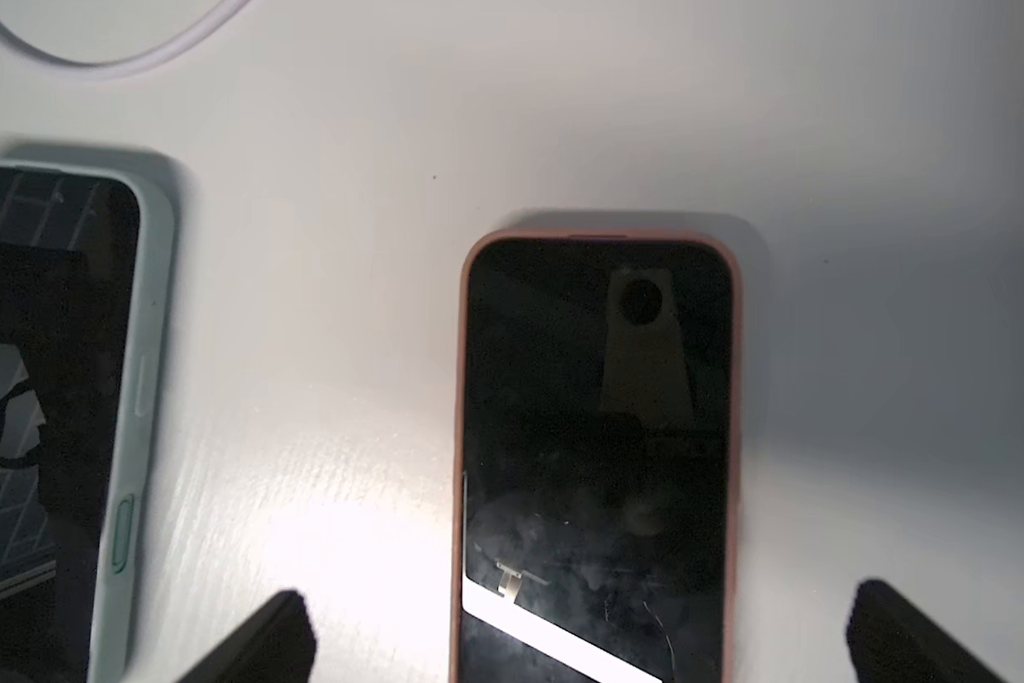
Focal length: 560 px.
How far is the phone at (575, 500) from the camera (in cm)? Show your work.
True span ≈ 7.4 cm
Endpoints: (456, 498), (735, 505)
Apparent span = √((735 − 456)² + (505 − 498)²) = 279 px
Distance = focal length × true span ÷ apparent span = 560 × 7.4 ÷ 279 = 14.9 cm
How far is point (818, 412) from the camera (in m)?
0.151
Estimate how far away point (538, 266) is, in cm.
15.2
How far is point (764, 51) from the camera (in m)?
0.155
